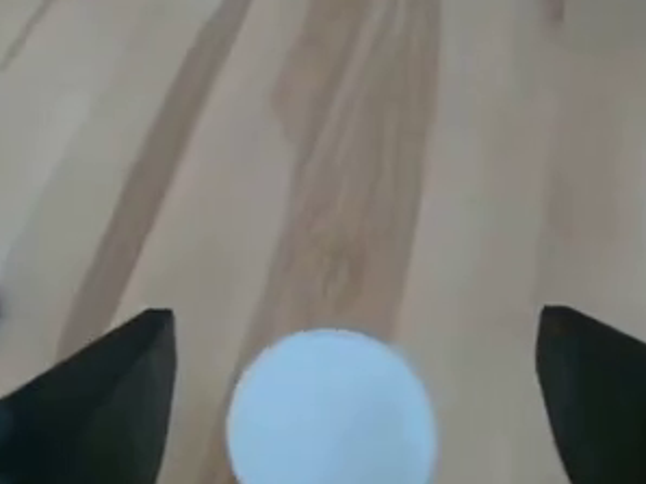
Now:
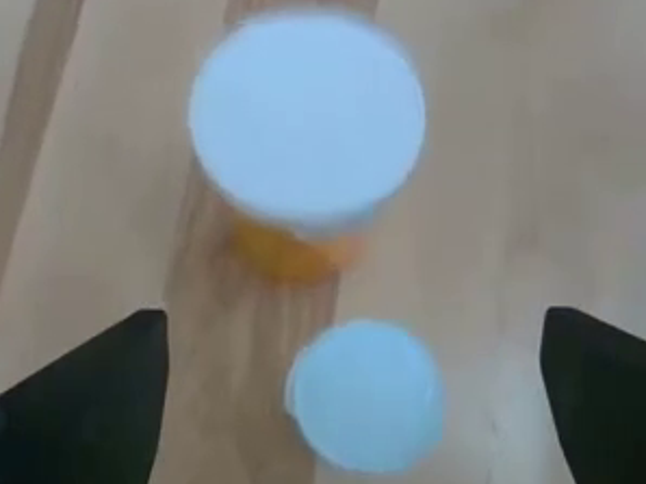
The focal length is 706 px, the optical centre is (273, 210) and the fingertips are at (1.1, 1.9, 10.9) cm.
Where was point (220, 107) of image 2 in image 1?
[256, 416]
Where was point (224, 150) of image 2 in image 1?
[256, 457]
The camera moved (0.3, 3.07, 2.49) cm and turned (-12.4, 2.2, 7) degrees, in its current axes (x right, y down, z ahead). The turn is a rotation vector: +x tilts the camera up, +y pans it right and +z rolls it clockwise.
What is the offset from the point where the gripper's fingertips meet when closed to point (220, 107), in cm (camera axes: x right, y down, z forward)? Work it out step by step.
Match in image 1: (256, 416)
Lens distortion: small
With the camera's turn undone = (256, 416) rotated by (12.4, -2.2, -7) degrees = (245, 260)
Parallax in y = 260 - 107 = 153 px
Pixels from centre = 260 - 210 = 50 px
Depth = (focal length * move down - pixels from centre * move ahead) / parallax = (706 * 3.07 - 50 * 2.49) / 153 = (2167.42 - 124.5) / 153 = 2042.92 / 153 = 13.4 cm
Right of the camera = (x - centre x) * depth / focal length = (220 - 273) * 13.4 / 706 = -1.0 cm
Down from the camera = (y - centre y) * depth / focal length = (107 - 210) * 13.4 / 706 = -2.0 cm
Offset = (right, down, depth) - fingertips = (-1.0, -2.0, 13.4) - (1.1, 1.9, 10.9) = (-2.1, -3.9, 2.5) cm
Between the fingers? no
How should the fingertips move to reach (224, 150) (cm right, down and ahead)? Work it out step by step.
Match in image 1: (256, 457)
Lens distortion: small
With the camera's turn undone = (256, 457) rotated by (12.4, -2.2, -7) degrees = (250, 298)
Parallax in y = 298 - 150 = 148 px
Pixels from centre = 298 - 210 = 88 px
Depth = (focal length * move down - pixels from centre * move ahead) / parallax = (706 * 3.07 - 88 * 2.49) / 148 = (2167.42 - 219.12) / 148 = 1948.3 / 148 = 13.2 cm
Right of the camera = (x - centre x) * depth / focal length = (224 - 273) * 13.2 / 706 = -0.9 cm
Down from the camera = (y - centre y) * depth / focal length = (150 - 210) * 13.2 / 706 = -1.1 cm
Offset = (right, down, depth) - fingertips = (-0.9, -1.1, 13.2) - (1.1, 1.9, 10.9) = (-2.0, -3.0, 2.3) cm
Between the fingers? no
